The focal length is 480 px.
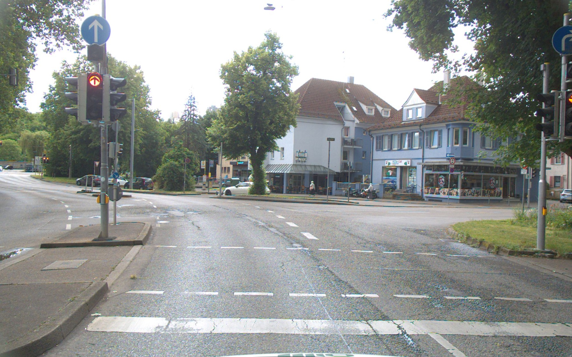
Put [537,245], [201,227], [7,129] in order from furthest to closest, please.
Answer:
[7,129], [201,227], [537,245]

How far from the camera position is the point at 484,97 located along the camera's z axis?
14.4 meters

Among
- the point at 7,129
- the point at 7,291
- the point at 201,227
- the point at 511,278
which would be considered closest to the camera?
the point at 7,291

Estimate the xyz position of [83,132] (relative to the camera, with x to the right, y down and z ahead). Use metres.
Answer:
(-29.83, -5.98, 69.22)

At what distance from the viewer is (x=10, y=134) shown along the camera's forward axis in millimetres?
52264

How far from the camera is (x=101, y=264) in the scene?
7.90 meters

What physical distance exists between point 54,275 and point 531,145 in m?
13.1

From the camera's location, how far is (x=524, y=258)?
9.94 metres

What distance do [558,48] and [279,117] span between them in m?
29.5

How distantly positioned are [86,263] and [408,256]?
6.11m

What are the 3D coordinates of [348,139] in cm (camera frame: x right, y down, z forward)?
(729, -426, 6039)

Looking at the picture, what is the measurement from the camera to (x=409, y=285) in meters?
7.12

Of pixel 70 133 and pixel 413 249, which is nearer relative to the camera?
pixel 413 249

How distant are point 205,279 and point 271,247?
3396 millimetres

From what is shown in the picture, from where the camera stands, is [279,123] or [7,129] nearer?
[279,123]

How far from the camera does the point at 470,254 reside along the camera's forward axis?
10.7m

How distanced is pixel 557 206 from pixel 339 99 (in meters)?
43.2

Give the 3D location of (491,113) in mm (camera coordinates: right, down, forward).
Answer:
(6070, -1797, 14537)

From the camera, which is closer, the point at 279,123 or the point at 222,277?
the point at 222,277

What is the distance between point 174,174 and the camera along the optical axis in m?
42.8

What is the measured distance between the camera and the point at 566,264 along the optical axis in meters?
9.38

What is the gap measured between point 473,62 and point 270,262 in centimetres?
1167

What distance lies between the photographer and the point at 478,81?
58.9 feet
